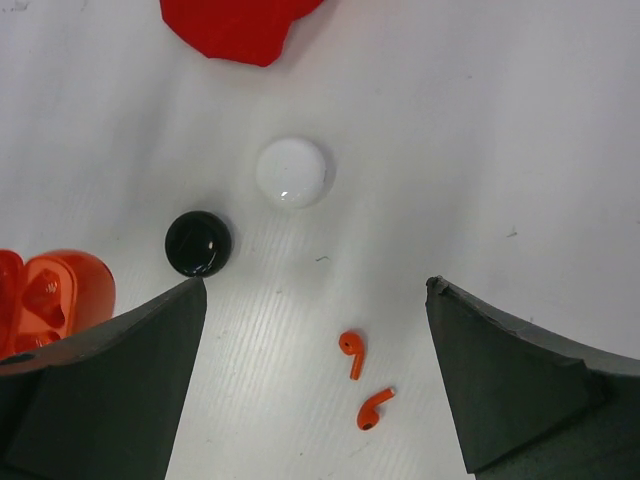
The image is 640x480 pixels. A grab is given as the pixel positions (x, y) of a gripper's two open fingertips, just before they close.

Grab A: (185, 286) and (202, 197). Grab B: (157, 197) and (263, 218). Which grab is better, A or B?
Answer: A

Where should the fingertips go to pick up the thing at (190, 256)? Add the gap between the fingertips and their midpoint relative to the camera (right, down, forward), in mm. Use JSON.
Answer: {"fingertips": [[199, 289], [207, 197]], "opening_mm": 68, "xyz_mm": [-86, 2, 288]}

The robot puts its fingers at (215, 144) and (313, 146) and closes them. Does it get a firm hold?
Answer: No

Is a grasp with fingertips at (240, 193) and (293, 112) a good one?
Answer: No

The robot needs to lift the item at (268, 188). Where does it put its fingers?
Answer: [[265, 213], [325, 135]]

